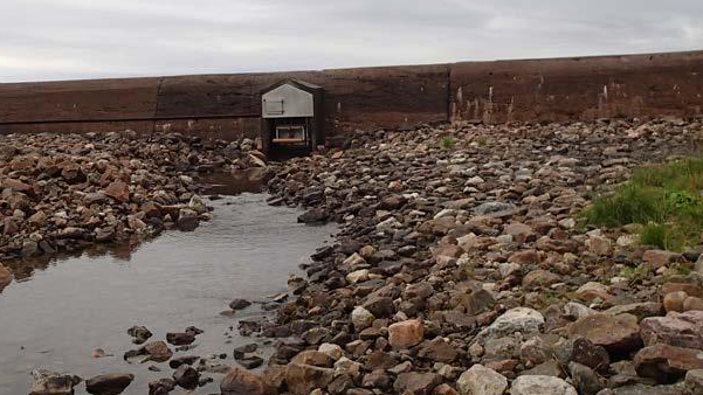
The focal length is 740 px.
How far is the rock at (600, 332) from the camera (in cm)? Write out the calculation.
Opposite edges: (568, 331), (640, 332)
Physical size ≈ 35.4 cm
Size in the image = sqrt((640 - 568)^2 + (332 - 331)^2) = 72 px
Distance from the camera = focal length * physical size / size in the image = 740 * 35.4 / 72 = 363.8 cm
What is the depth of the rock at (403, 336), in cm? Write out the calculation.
Opposite edges: (387, 334), (424, 334)
Physical size ≈ 21.3 cm
Size in the image = 424 - 387 = 37 px
Distance from the camera = focal length * physical size / size in the image = 740 * 21.3 / 37 = 426.0 cm
